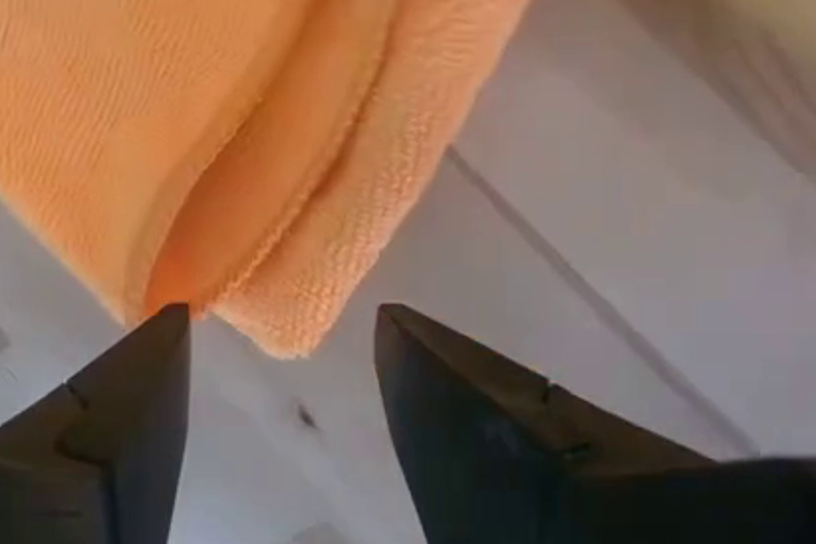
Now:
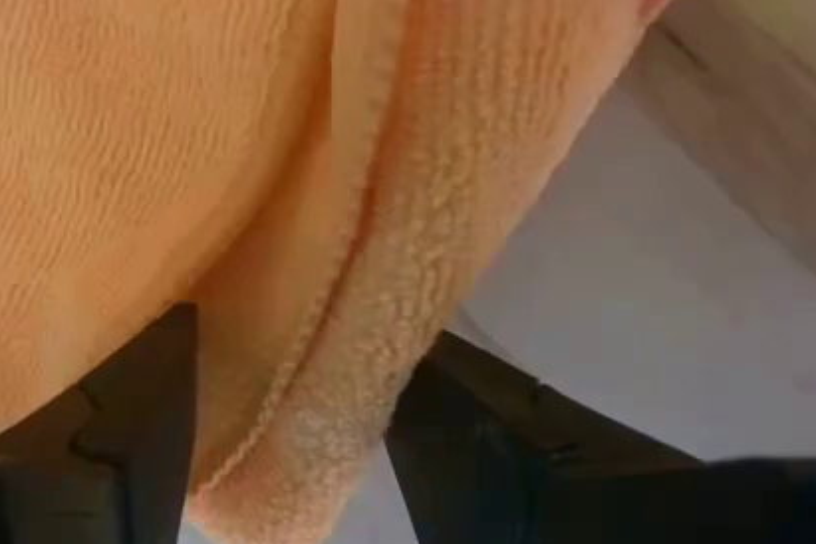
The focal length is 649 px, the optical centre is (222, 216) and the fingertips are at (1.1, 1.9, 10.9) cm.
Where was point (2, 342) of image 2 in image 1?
[80, 186]
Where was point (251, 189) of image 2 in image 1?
[279, 40]
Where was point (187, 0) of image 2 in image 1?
out of view
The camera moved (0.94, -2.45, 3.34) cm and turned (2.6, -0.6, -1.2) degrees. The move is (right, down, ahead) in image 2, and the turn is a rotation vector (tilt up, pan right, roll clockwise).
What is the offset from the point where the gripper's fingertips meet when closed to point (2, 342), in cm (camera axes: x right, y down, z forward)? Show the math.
Match in image 1: (80, 186)
Lens distortion: small
Without the rotation = (80, 186) rotated by (-2.6, 0.6, 1.2) degrees = (88, 213)
Shift in y = 213 − 342 = -129 px
Pixels from centre = 213 − 216 = -3 px
Depth = (focal length × move down − pixels from centre × move ahead) / shift = (649 × (-2.45) − (-3) × 3.34) / (-129) = (-1590.05 − (-10.02)) / (-129) = -1580.03 / (-129) = 12.2 cm
Right of the camera = (x − centre x) × depth / focal length = (2 − 222) × 12.2 / 649 = -4.1 cm
Down from the camera = (y − centre y) × depth / focal length = (342 − 216) × 12.2 / 649 = 2.4 cm
From the fingertips = (right, down, depth) − fingertips = (-4.1, 2.4, 12.2) − (1.1, 1.9, 10.9) = (-5.2, 0.5, 1.3) cm
Between the fingers? no
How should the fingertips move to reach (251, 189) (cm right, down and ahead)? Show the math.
Match in image 1: (279, 40)
Lens distortion: small
Without the rotation = (279, 40) rotated by (-2.6, 0.6, 1.2) degrees = (289, 72)
Shift in y = 72 − 189 = -117 px
Pixels from centre = 72 − 216 = -144 px
Depth = (focal length × move down − pixels from centre × move ahead) / shift = (649 × (-2.45) − (-144) × 3.34) / (-117) = (-1590.05 − (-480.96)) / (-117) = -1109.09 / (-117) = 9.5 cm
Right of the camera = (x − centre x) × depth / focal length = (251 − 222) × 9.5 / 649 = 0.4 cm
Down from the camera = (y − centre y) × depth / focal length = (189 − 216) × 9.5 / 649 = -0.4 cm
From the fingertips = (right, down, depth) − fingertips = (0.4, -0.4, 9.5) − (1.1, 1.9, 10.9) = (-0.7, -2.3, -1.4) cm
Between the fingers? no
